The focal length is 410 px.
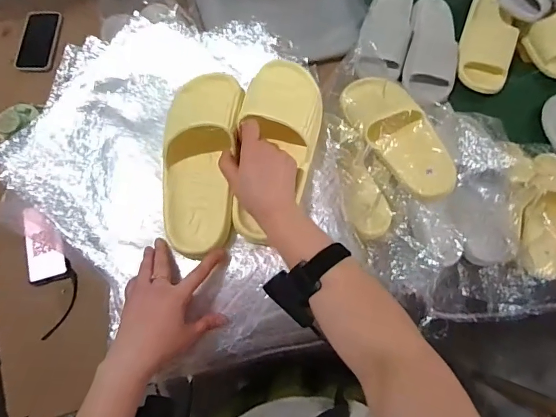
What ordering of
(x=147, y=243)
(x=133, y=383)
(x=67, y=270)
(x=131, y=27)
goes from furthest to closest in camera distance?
(x=67, y=270) → (x=131, y=27) → (x=147, y=243) → (x=133, y=383)

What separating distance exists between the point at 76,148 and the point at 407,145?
502mm

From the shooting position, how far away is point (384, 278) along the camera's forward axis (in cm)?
58.3

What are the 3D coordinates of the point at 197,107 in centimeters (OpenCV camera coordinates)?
(-11.4, -14.3, 57.6)

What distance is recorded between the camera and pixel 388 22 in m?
0.934

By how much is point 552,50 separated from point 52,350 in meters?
1.235

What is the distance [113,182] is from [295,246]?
286 millimetres

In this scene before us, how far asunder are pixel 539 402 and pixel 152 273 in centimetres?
112.1

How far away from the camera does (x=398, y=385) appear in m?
0.357

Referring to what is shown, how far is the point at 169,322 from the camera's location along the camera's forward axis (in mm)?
452

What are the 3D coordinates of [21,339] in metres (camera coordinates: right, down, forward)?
(-0.481, 0.245, 0.763)

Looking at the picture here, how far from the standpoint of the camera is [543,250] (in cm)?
78.9

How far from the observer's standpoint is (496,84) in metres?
0.893

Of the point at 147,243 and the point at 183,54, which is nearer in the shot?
the point at 147,243

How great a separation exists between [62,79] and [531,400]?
1.336 metres

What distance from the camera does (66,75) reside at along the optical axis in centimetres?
63.7

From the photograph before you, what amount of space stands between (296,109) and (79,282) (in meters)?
0.561

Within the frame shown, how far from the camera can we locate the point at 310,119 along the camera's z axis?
0.547m

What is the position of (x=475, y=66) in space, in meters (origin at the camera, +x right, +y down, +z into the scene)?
(0.447, -0.322, 0.919)

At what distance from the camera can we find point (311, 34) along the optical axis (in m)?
0.982

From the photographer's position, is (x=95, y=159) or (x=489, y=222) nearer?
(x=95, y=159)

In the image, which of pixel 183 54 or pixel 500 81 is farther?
pixel 500 81

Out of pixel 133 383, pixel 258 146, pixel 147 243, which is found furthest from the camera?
pixel 147 243
